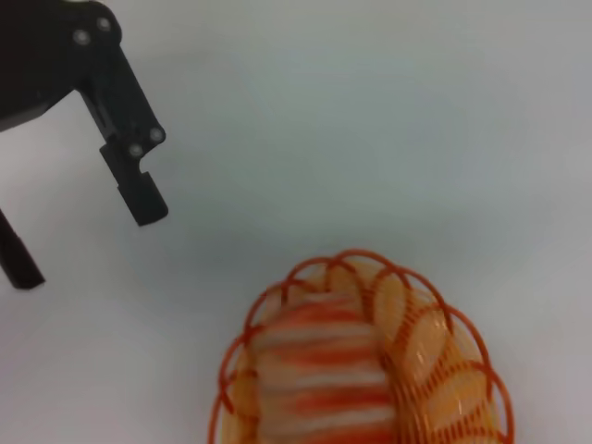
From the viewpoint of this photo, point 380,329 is 28.8 cm away.
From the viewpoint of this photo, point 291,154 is 35.1 cm away.
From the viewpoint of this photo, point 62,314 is 30.4 cm away.
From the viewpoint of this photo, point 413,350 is 28.7 cm away.
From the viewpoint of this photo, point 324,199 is 34.0 cm away.
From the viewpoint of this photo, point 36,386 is 28.9 cm away.
